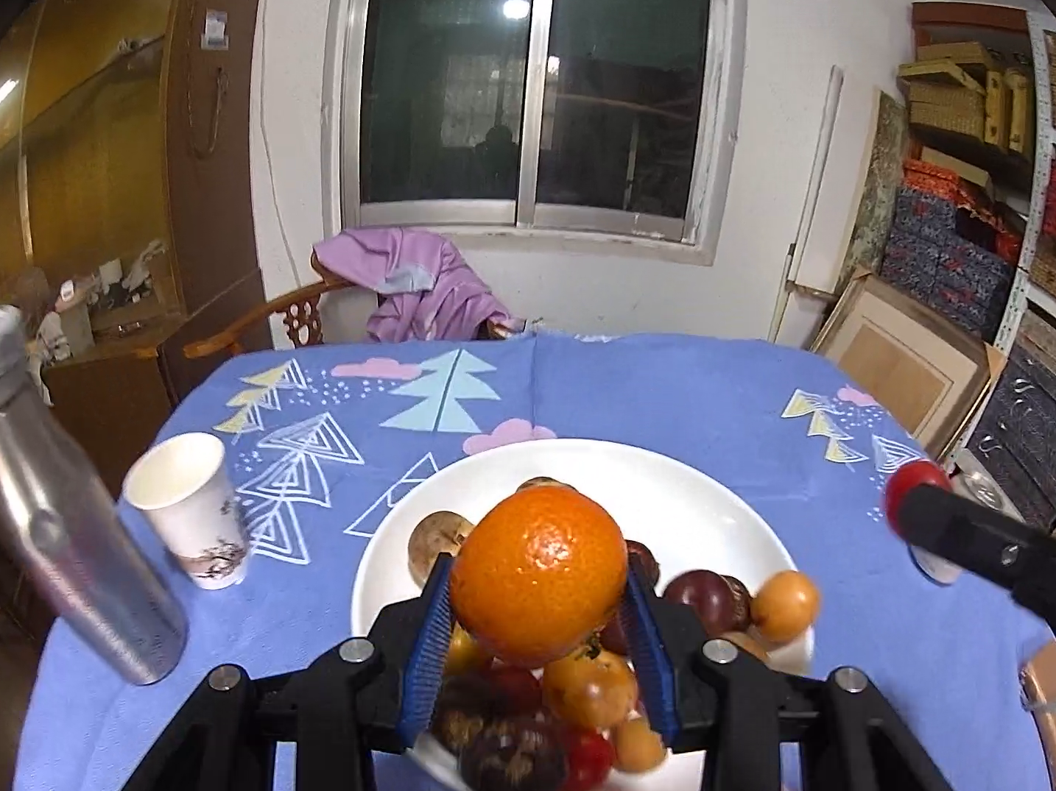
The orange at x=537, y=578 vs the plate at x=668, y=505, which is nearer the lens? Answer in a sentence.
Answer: The orange at x=537, y=578 and the plate at x=668, y=505 differ in depth, and the closer of them is the orange.
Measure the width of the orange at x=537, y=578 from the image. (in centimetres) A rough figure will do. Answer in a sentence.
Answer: For the orange at x=537, y=578, the width is 4 centimetres.
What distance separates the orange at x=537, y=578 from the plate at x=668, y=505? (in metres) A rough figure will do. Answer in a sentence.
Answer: The orange at x=537, y=578 and the plate at x=668, y=505 are 0.23 metres apart.
